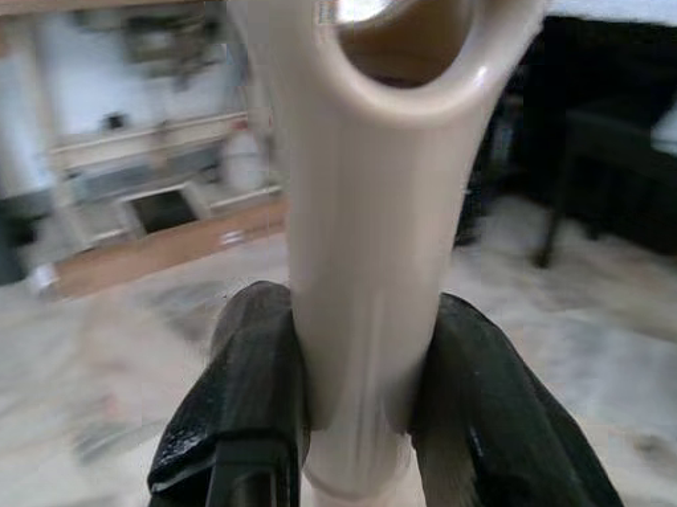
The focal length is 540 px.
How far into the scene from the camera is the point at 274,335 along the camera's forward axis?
76 millimetres

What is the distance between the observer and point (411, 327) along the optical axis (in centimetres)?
7.5

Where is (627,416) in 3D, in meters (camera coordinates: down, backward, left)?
(0.312, -1.043, -0.550)

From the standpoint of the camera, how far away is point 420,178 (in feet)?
0.199

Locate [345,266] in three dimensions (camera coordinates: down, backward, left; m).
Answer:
(0.002, -0.066, -0.001)

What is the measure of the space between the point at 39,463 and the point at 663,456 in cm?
111.3

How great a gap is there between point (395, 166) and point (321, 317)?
0.024m

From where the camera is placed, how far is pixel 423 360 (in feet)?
0.273

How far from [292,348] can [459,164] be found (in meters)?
0.034

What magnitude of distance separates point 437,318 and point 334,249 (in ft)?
0.092

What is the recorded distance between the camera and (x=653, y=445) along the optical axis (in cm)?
98.8

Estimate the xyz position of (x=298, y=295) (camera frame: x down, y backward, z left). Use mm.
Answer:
(6, -75, 6)

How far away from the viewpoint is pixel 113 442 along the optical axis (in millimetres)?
973

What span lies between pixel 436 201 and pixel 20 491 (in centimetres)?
107.7

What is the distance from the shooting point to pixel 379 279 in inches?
2.64

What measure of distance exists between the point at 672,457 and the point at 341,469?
1.101 meters

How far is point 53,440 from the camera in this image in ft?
3.199

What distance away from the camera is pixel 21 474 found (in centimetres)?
91.6
